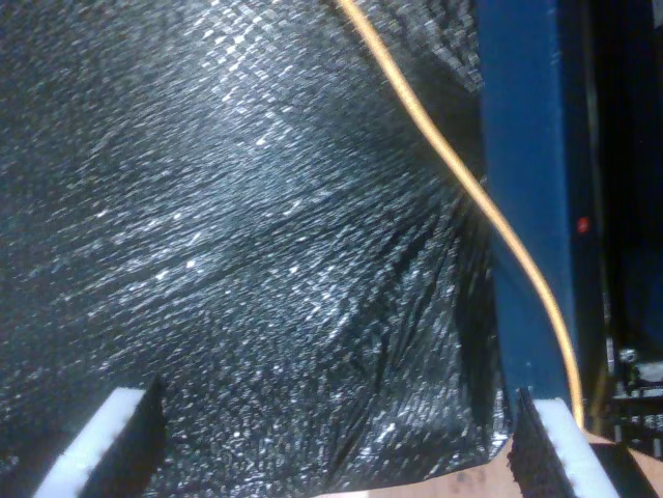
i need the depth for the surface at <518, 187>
It's roughly 441 millimeters from the lens.
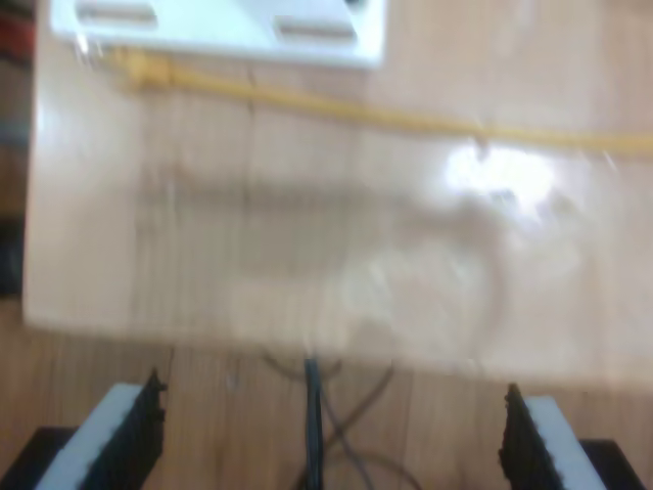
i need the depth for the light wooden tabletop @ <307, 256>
It's roughly 250 millimeters from the lens.
